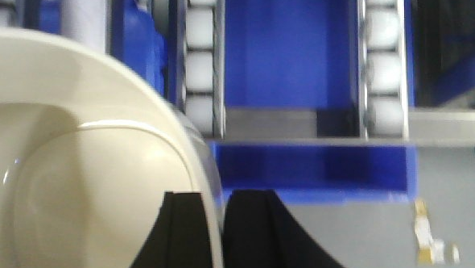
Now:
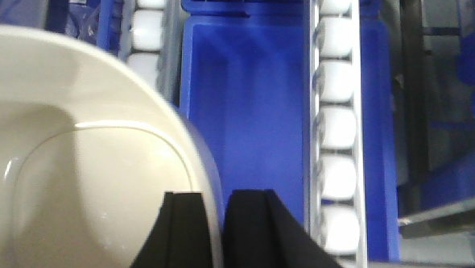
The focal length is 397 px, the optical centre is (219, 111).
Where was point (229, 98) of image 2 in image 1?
[249, 15]
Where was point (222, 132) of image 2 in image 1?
[245, 47]
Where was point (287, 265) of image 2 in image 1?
on the gripper
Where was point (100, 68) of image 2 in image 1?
on the gripper
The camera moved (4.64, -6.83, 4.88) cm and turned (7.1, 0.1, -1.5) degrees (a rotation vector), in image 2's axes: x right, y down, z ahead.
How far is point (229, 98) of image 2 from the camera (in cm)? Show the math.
In image 1: (249, 15)
Lens distortion: small
Without the rotation = (249, 15) rotated by (-7.1, -0.1, 1.5) degrees = (249, 67)
Shift in y = 67 - 98 = -31 px
Pixels from centre = 67 - 111 = -44 px
Depth = (focal length * move down - pixels from centre * move ahead) / shift = (397 * (-6.83) - (-44) * 4.88) / (-31) = (-2711.51 - (-214.72)) / (-31) = -2496.79 / (-31) = 80.5 cm
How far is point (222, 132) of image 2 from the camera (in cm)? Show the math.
In image 1: (245, 47)
Lens distortion: small
Without the rotation = (245, 47) rotated by (-7.1, -0.1, 1.5) degrees = (245, 97)
Shift in y = 97 - 132 = -35 px
Pixels from centre = 97 - 111 = -14 px
Depth = (focal length * move down - pixels from centre * move ahead) / shift = (397 * (-6.83) - (-14) * 4.88) / (-35) = (-2711.51 - (-68.32)) / (-35) = -2643.19 / (-35) = 75.5 cm
